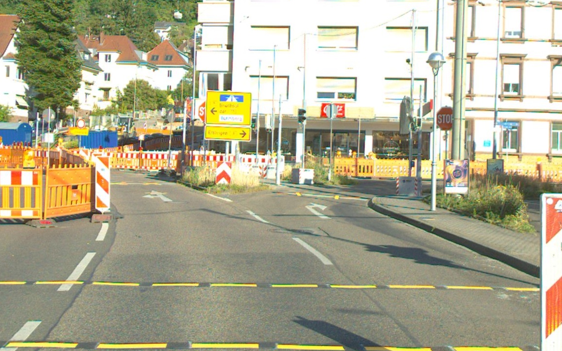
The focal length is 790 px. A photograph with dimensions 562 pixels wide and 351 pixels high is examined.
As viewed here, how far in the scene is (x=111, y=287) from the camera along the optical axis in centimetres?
856

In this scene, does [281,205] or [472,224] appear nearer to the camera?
[472,224]

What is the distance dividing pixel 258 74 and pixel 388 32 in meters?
8.44

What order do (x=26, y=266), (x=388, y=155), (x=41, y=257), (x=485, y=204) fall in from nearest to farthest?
(x=26, y=266) → (x=41, y=257) → (x=485, y=204) → (x=388, y=155)

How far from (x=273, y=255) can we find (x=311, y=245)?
141 cm

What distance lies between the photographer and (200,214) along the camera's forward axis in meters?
18.4

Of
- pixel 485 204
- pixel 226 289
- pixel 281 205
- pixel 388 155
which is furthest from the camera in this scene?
pixel 388 155

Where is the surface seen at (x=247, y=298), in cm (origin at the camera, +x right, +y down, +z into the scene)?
(-34, 120, 811)

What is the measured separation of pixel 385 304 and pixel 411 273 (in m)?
2.05

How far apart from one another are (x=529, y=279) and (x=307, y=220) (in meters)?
7.80

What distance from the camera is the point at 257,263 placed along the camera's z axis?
1065cm

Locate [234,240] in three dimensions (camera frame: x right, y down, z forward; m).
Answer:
(-0.78, 1.03, 13.08)

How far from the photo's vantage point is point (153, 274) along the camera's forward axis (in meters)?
9.59

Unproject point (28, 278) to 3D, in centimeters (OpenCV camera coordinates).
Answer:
(-292, 114, 911)

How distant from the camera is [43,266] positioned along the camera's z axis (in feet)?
32.5

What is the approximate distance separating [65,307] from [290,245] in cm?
554

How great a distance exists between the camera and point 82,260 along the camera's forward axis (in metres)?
10.4

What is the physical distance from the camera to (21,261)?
1045 centimetres

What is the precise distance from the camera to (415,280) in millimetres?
9481

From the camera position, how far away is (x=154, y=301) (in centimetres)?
789

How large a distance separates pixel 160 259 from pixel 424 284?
11.9 feet

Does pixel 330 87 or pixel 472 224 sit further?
pixel 330 87

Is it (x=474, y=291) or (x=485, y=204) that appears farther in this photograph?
(x=485, y=204)
